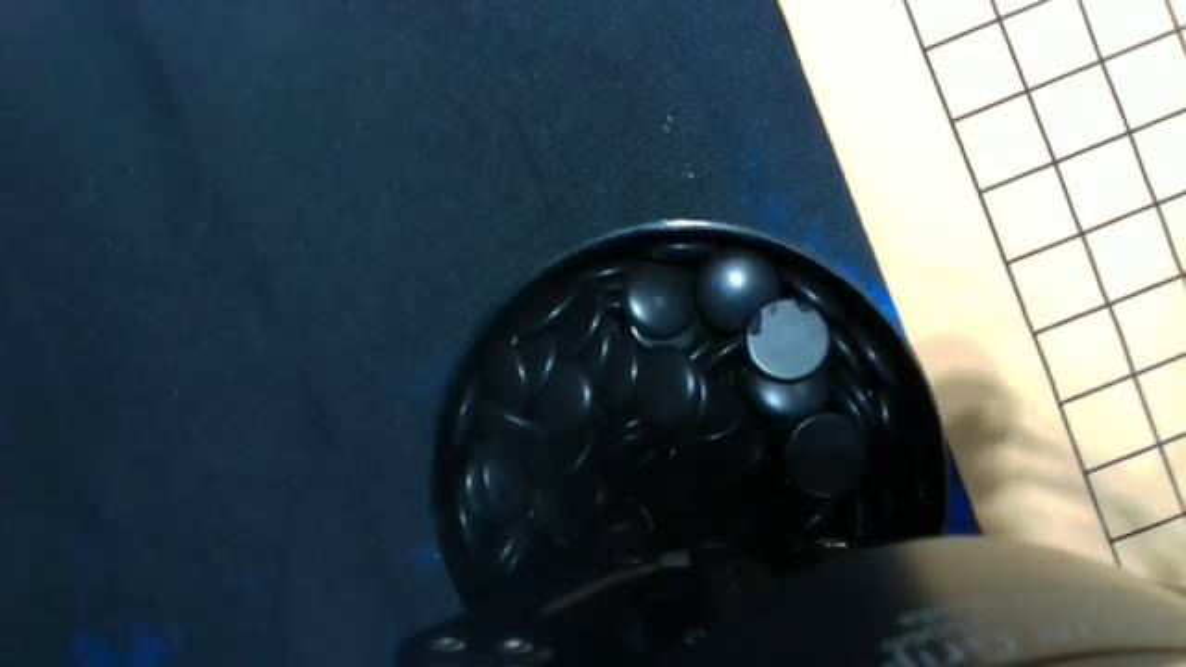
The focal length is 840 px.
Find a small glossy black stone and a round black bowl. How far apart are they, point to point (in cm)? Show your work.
Small glossy black stone: pixel (656, 289), depth ≈ 21.7 cm
Round black bowl: pixel (751, 510), depth ≈ 21.9 cm
Difference across the image ≈ 6.3 cm
Depth difference = 21.9 - 21.7 = 0.2 cm
Straight-line distance = sqrt(difference across the image^2 + depth difference^2) = sqrt(6.3^2 + 0.2^2) = 6.3 cm
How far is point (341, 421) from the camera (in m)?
0.263
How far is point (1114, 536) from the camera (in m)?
0.256
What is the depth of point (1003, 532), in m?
0.258
